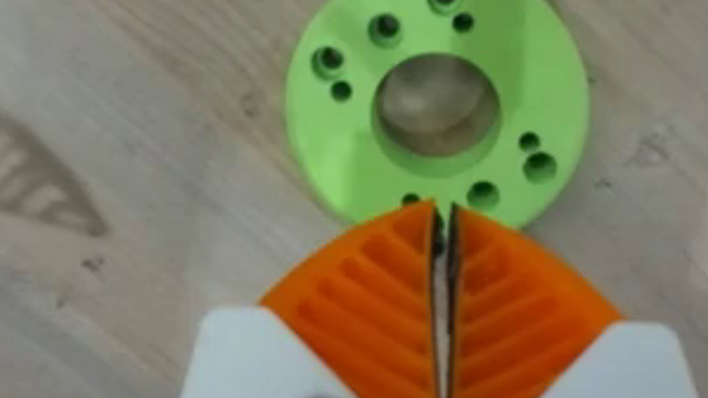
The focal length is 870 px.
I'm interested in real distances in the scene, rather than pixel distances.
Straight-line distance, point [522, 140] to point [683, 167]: 5.6 centimetres.
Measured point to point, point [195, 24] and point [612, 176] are 14.0 centimetres apart.
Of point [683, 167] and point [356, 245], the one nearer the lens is point [356, 245].
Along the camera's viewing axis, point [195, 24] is 27.2 centimetres out.
